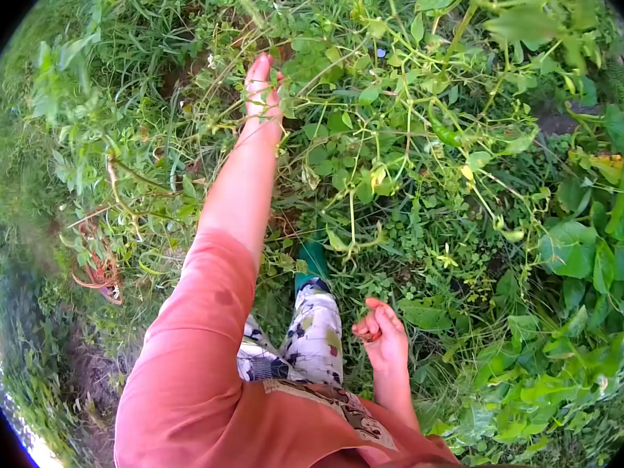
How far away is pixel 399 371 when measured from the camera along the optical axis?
0.319 m

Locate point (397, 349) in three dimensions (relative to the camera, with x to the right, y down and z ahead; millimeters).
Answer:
(132, 182, 327)

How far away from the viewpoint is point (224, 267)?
22.2 centimetres

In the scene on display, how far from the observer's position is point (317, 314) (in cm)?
60.2

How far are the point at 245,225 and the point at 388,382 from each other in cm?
32.6

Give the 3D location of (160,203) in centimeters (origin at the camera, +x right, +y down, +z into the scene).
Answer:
(-20.9, -4.2, 28.0)

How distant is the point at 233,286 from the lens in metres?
0.217

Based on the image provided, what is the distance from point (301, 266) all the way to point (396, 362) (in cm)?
32.5

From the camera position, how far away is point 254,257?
0.941 ft

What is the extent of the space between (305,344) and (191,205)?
0.444 meters

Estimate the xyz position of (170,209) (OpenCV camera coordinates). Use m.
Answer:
(-0.198, -0.034, 0.292)

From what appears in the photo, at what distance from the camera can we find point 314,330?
1.890 ft

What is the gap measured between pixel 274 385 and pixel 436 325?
0.541 meters

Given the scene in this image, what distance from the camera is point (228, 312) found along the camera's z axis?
0.192 metres

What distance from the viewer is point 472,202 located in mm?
606

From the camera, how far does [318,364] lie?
50.8 centimetres
